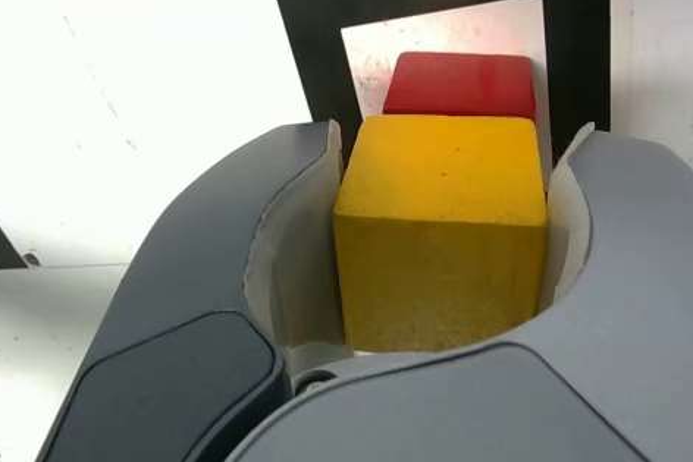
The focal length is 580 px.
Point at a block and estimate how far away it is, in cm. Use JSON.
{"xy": [432, 84], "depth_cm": 16.2}
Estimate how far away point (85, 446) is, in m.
0.062
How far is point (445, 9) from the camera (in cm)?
17.3
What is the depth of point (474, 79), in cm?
16.3
